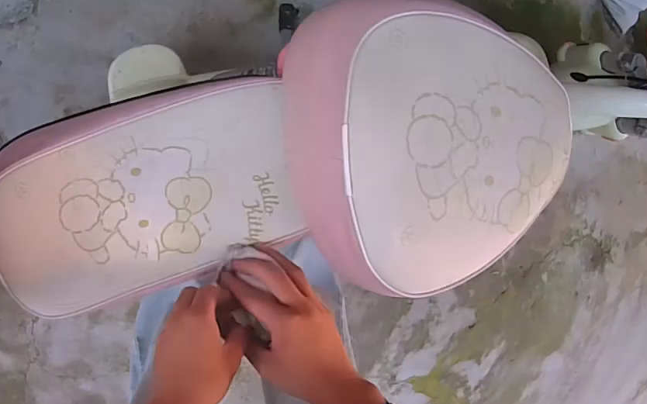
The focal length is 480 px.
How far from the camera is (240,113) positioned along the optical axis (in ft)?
1.37

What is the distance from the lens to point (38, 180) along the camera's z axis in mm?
353

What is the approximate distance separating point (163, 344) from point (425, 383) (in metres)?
1.26

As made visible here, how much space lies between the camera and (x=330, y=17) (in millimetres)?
356

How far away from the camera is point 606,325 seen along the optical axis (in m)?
1.80

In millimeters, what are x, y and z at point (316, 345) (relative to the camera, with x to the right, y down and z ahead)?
(-4, 120, 388)

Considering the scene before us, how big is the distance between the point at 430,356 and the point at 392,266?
1135 millimetres

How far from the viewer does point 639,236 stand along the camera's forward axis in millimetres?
1692

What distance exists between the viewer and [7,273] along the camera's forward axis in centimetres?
35.2

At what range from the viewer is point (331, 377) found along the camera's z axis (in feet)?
1.25

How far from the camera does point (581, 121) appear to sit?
0.99 meters

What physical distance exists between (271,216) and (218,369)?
6.01 inches

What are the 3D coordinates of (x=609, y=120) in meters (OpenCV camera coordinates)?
(0.657, -0.216, 0.944)

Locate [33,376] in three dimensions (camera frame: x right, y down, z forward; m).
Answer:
(-0.709, 0.413, 0.960)

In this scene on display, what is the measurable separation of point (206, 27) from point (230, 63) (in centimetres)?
9.6

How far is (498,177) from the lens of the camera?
39.6cm
